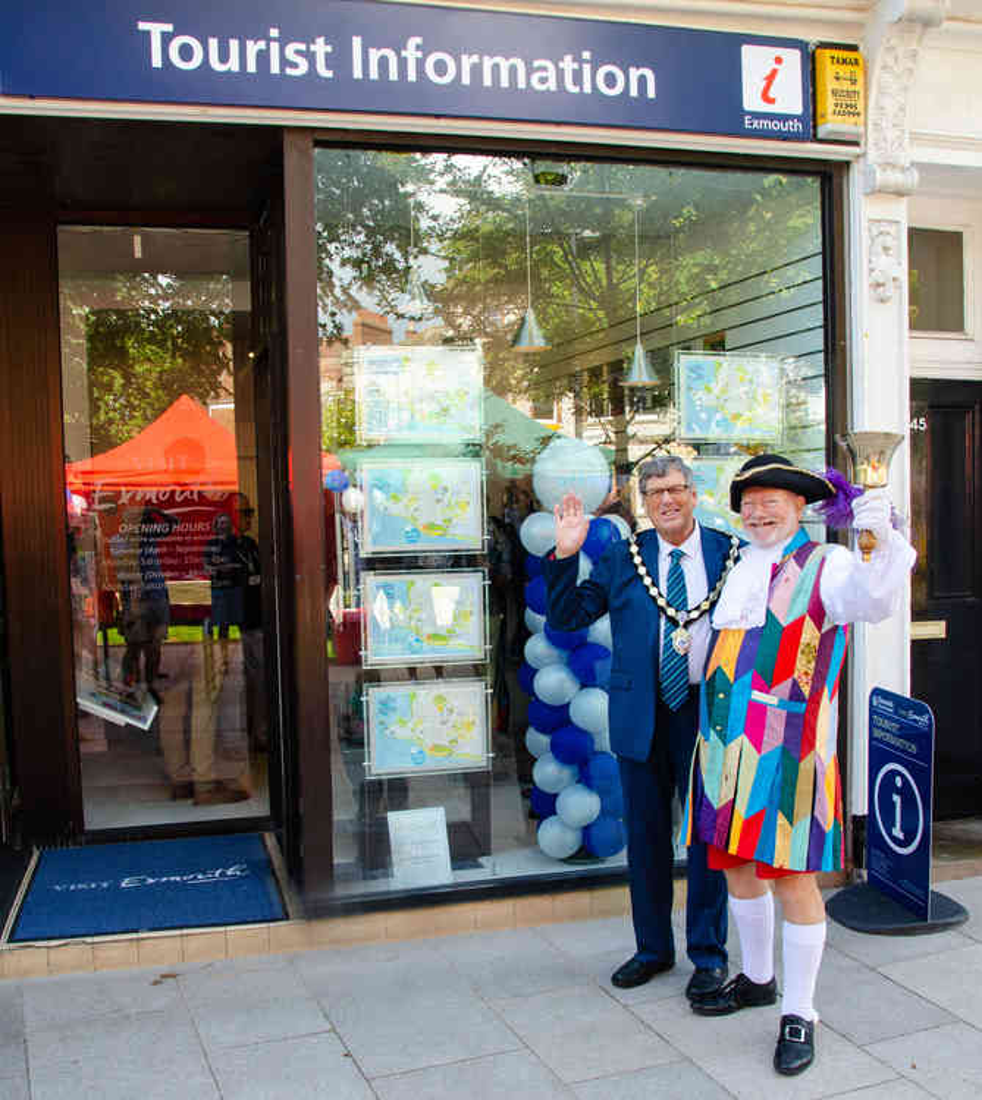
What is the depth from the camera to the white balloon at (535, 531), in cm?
464.1
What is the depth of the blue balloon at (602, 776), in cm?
455.5
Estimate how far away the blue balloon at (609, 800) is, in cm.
456.6
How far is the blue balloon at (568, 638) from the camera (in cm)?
454.3
